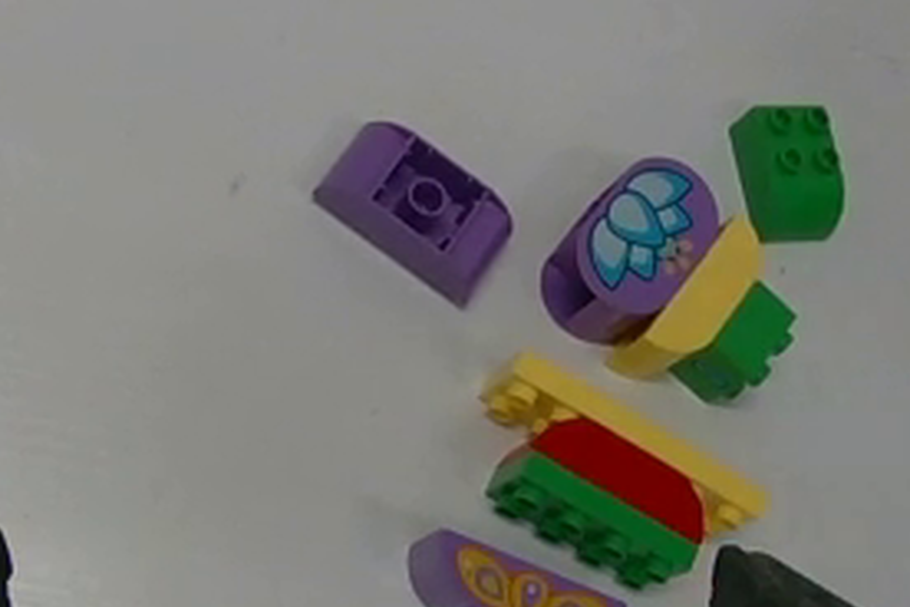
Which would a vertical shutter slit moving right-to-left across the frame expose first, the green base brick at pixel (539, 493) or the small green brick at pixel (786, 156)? the small green brick
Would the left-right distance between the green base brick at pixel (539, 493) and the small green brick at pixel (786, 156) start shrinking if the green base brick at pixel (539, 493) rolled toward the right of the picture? yes
